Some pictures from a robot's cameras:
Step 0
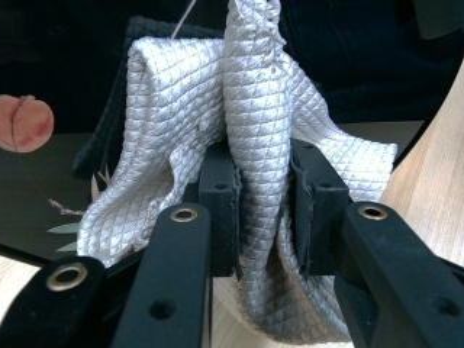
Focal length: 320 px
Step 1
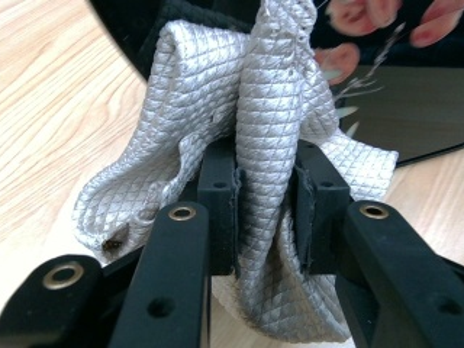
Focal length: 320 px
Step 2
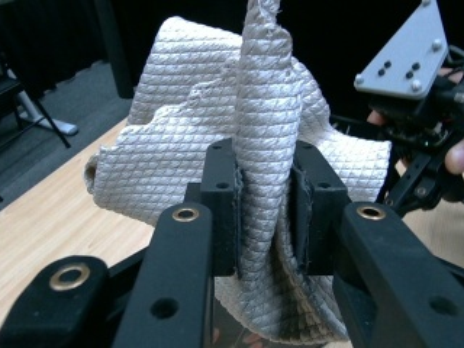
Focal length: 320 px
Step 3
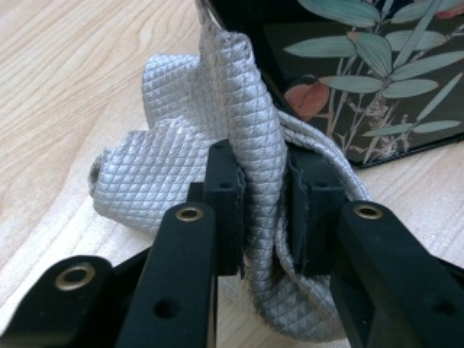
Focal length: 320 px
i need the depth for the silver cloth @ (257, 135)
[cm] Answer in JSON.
{"answer_cm": 8.2}
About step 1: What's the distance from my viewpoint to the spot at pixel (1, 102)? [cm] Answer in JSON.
{"answer_cm": 18.2}
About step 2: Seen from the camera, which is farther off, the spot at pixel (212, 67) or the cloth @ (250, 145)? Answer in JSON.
{"answer": "spot at pixel (212, 67)"}
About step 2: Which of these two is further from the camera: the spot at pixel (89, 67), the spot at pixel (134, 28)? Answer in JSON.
{"answer": "spot at pixel (89, 67)"}
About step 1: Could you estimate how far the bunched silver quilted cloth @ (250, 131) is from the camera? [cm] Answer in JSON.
{"answer_cm": 8.9}
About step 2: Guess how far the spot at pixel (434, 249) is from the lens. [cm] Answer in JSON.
{"answer_cm": 34.4}
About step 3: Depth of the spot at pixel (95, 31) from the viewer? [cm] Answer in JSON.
{"answer_cm": 17.0}
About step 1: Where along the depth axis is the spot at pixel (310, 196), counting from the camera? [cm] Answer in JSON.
{"answer_cm": 8.0}
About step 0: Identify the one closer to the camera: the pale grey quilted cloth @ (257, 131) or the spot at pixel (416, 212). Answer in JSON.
{"answer": "pale grey quilted cloth @ (257, 131)"}
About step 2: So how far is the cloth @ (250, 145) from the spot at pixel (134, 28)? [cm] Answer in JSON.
{"answer_cm": 141.3}
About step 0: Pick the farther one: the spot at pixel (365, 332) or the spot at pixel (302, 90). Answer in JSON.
{"answer": "spot at pixel (302, 90)"}
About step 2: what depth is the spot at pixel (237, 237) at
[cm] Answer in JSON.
{"answer_cm": 8.5}
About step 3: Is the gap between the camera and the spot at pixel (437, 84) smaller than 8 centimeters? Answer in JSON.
{"answer": false}
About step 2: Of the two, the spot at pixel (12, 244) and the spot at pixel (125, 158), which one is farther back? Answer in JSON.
{"answer": "spot at pixel (12, 244)"}
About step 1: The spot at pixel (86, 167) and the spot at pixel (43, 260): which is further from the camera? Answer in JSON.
{"answer": "spot at pixel (86, 167)"}
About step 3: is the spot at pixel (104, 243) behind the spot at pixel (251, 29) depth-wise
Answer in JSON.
{"answer": true}
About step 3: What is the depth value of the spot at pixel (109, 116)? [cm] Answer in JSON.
{"answer_cm": 14.8}
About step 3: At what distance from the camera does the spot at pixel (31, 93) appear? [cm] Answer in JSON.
{"answer_cm": 15.8}
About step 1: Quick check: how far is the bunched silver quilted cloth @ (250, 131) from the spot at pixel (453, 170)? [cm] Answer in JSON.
{"answer_cm": 12.5}
